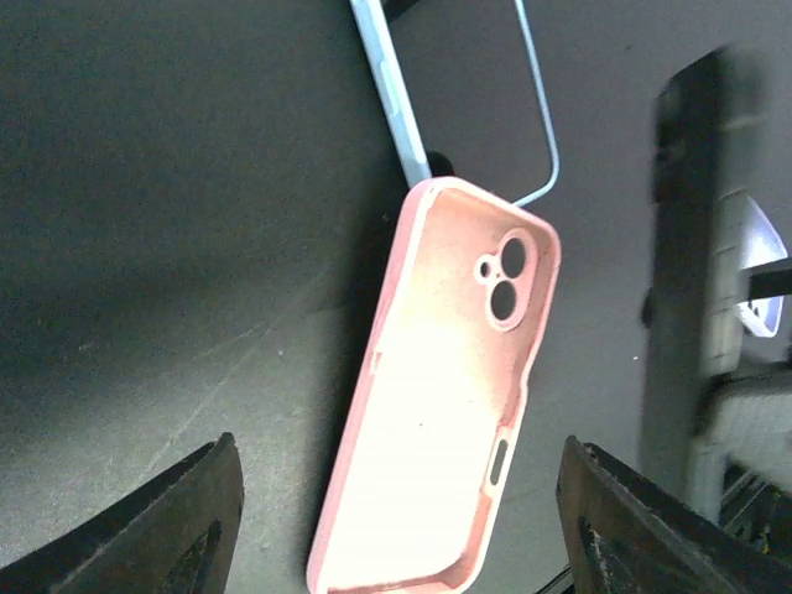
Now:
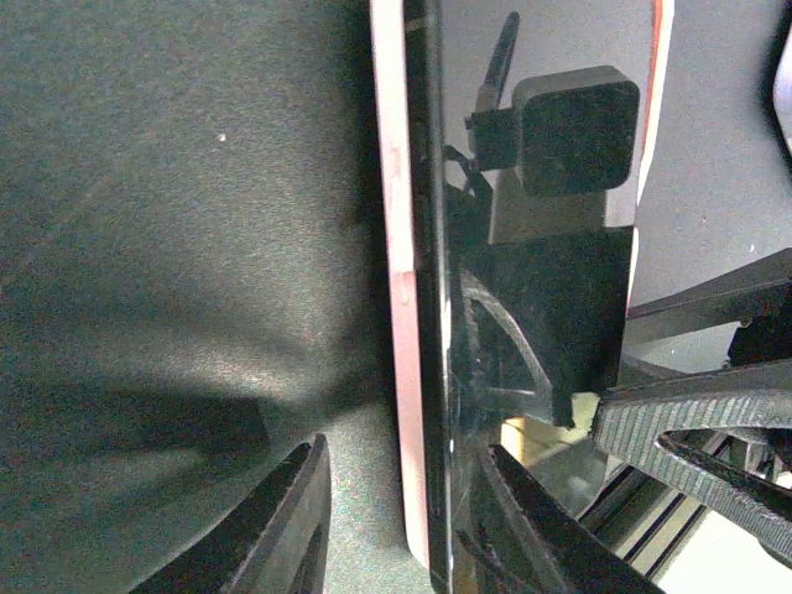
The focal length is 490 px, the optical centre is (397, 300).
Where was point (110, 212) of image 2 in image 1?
[225, 397]
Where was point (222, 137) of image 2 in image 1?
[281, 353]
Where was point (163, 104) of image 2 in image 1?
[254, 341]
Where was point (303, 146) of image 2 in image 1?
[324, 351]
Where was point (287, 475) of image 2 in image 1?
on the gripper
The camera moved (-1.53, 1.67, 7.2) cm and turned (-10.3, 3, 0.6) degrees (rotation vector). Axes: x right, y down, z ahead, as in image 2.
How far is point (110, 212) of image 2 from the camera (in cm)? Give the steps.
Match in image 1: (225, 397)
Lens distortion: small
Corrected for the turn = (225, 397) rotated by (10.3, -3, -0.6) degrees = (200, 311)
Parallax in y = 311 - 212 = 99 px
Pixels from centre = 311 - 300 = 11 px
Depth = (focal length * move down - pixels from centre * move ahead) / parallax = (490 * 1.67 - 11 * 7.2) / 99 = (818.3 - 79.2) / 99 = 739.1 / 99 = 7.5 cm
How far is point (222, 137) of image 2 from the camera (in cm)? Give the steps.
Match in image 1: (281, 353)
Lens distortion: small
Corrected for the turn = (281, 353) rotated by (10.3, -3, -0.6) degrees = (254, 266)
Parallax in y = 266 - 137 = 129 px
Pixels from centre = 266 - 300 = -34 px
Depth = (focal length * move down - pixels from centre * move ahead) / parallax = (490 * 1.67 - (-34) * 7.2) / 129 = (818.3 - (-244.8)) / 129 = 1063.1 / 129 = 8.2 cm
